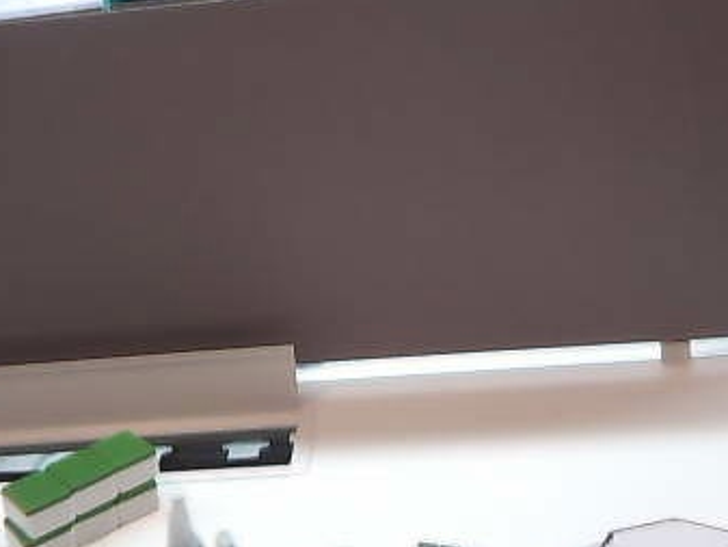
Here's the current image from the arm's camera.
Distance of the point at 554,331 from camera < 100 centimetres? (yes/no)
Yes.
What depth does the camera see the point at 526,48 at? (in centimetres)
75.2
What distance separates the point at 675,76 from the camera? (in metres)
0.763
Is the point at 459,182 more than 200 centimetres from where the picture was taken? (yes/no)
No.
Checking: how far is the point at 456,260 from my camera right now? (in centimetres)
82.1
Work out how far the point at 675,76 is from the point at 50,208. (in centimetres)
51.0
